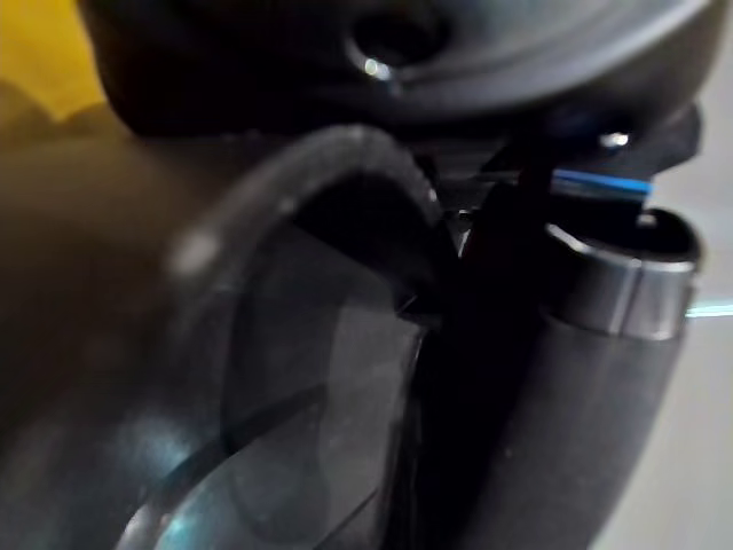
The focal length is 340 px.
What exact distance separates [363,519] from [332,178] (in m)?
0.090

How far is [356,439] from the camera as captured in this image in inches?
4.01

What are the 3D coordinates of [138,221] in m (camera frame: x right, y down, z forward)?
(-0.031, -0.009, 0.043)

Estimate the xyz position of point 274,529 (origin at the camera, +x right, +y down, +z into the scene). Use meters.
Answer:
(-0.030, 0.065, 0.095)

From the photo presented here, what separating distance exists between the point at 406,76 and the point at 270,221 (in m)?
0.037

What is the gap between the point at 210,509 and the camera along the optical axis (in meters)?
0.083

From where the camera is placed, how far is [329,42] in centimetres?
4.3

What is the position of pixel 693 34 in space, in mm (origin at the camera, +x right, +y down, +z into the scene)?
(39, -33, 42)

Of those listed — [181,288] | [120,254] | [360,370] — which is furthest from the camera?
[360,370]

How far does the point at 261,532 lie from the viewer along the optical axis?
0.310 ft

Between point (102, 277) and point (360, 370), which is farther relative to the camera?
point (360, 370)

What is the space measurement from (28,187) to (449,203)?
0.068 metres

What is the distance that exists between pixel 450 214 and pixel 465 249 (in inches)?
0.62

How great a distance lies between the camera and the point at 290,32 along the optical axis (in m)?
0.042

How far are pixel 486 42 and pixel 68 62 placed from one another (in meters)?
0.069

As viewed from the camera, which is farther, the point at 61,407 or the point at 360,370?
the point at 360,370

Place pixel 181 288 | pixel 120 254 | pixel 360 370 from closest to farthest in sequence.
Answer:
pixel 120 254 < pixel 181 288 < pixel 360 370

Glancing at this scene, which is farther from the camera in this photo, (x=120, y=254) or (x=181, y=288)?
(x=181, y=288)

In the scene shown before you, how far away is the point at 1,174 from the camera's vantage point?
4.7 cm

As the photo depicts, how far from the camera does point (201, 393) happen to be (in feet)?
0.244

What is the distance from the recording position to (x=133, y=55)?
0.119 ft

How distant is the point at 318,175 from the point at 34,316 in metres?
0.049

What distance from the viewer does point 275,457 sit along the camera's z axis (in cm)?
9.5
